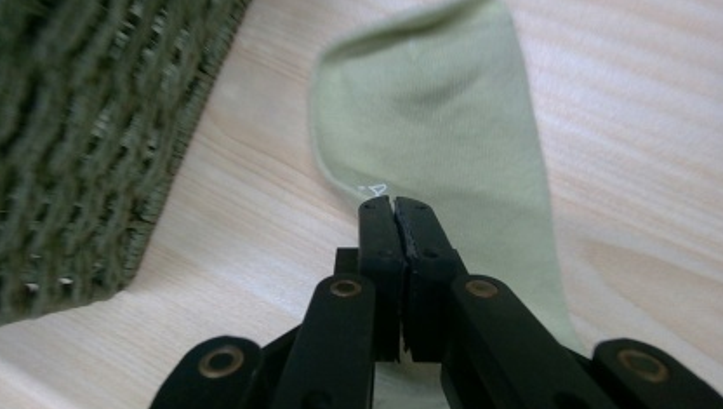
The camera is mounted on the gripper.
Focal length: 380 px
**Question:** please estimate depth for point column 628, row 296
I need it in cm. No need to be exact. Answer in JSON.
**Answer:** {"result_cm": 12}

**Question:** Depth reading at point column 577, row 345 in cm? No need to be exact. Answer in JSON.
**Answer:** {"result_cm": 12}

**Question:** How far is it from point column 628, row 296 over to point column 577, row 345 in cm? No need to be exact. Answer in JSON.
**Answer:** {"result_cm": 2}

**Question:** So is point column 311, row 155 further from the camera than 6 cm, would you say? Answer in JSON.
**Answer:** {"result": true}

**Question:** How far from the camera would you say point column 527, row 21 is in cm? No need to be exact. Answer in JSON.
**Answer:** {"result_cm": 12}

